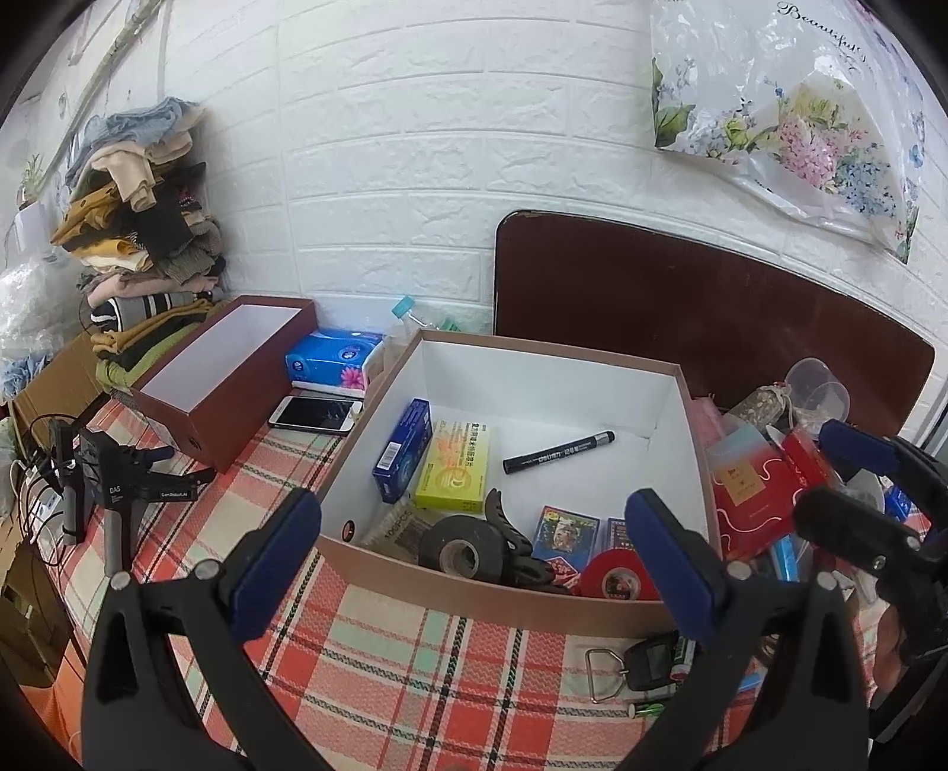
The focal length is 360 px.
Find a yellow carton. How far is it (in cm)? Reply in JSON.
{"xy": [455, 466], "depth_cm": 36.3}
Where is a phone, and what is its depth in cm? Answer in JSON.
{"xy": [316, 414], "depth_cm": 46.3}
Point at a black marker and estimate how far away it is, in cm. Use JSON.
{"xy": [559, 452], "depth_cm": 40.2}
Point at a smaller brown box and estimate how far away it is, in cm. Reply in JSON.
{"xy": [226, 380], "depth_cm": 36.4}
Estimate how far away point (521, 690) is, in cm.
21.5
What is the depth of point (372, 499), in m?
0.333
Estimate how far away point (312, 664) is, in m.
0.221
